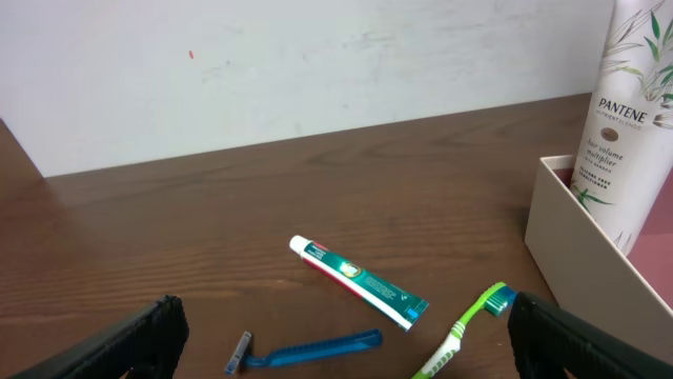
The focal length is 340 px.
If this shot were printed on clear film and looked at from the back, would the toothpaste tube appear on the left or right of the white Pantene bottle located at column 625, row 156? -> right
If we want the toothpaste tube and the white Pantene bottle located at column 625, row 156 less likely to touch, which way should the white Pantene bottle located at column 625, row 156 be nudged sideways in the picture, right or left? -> right
